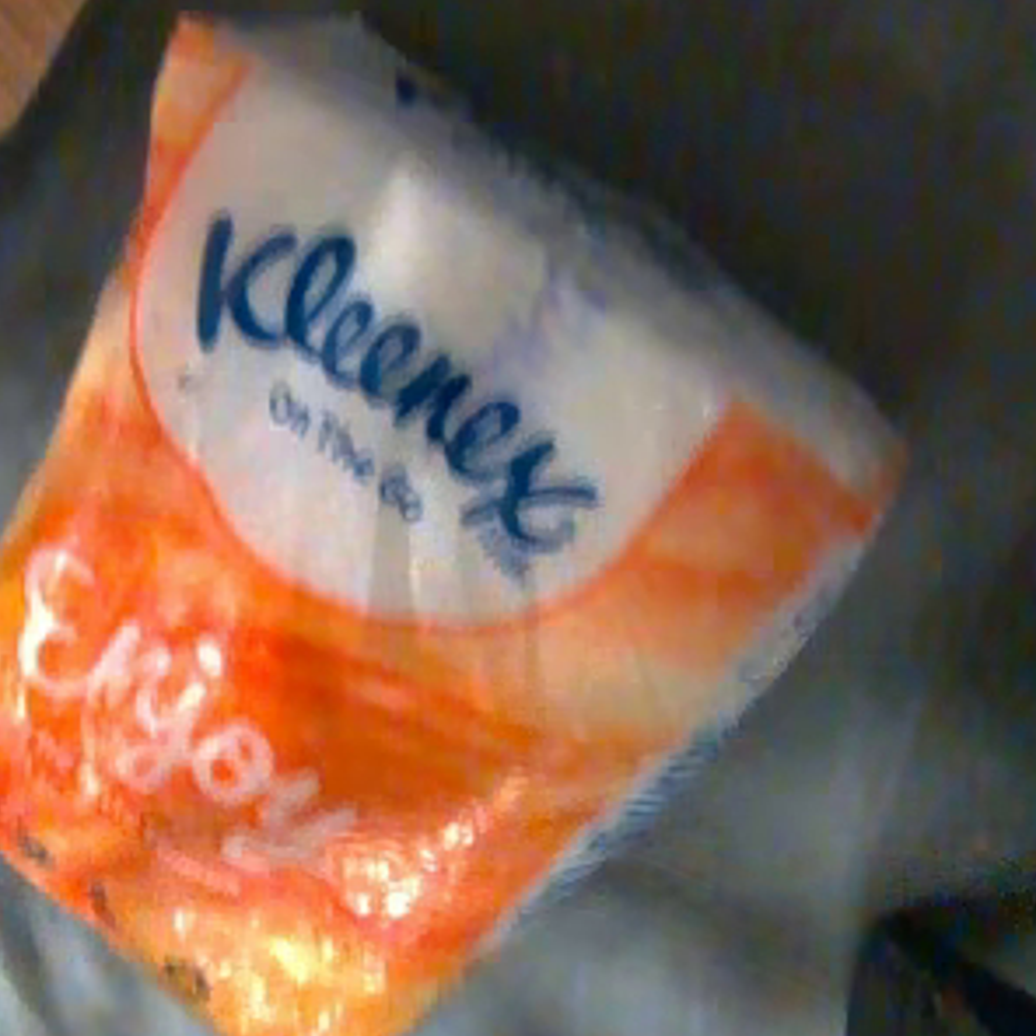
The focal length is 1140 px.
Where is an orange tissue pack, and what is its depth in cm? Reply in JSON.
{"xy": [456, 498], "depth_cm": 6.8}
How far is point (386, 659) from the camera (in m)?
0.073
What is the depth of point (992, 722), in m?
0.084
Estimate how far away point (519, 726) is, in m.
0.073
